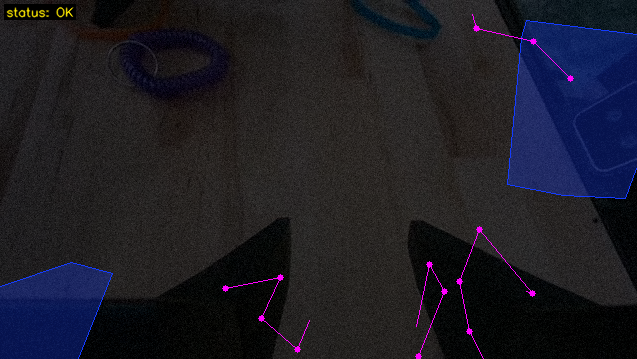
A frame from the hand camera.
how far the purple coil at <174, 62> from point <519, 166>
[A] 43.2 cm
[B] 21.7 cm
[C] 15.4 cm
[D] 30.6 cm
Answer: B
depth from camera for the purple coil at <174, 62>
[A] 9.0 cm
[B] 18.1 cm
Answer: B
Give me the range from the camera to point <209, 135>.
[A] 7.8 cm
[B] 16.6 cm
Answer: B
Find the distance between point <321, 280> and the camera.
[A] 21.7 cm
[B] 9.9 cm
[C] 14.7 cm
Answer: C
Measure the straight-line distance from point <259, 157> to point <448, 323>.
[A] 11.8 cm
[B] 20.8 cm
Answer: A
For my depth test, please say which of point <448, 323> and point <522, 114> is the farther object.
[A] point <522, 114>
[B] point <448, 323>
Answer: A
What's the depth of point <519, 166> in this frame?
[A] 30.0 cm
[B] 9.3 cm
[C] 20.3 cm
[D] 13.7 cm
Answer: C
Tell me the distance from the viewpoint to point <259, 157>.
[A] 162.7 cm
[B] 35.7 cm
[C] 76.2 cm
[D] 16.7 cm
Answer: D
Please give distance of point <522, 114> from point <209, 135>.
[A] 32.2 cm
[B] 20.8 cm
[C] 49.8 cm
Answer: B
